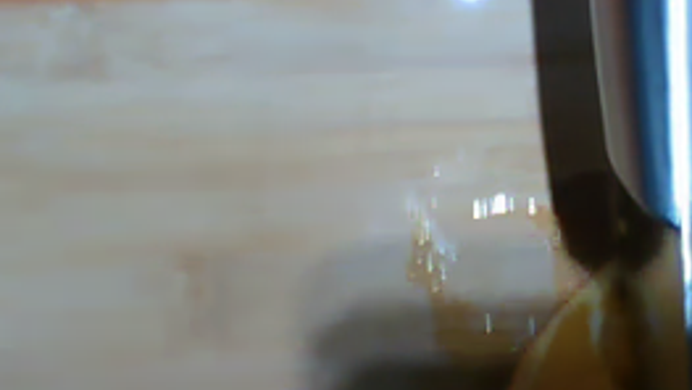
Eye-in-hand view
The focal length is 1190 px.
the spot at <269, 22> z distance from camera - 10.1 inches
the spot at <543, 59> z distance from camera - 9.9 inches
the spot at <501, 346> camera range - 9.9 inches
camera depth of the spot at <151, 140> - 10.1 inches
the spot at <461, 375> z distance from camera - 10.0 inches
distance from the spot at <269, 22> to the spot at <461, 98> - 1.7 inches
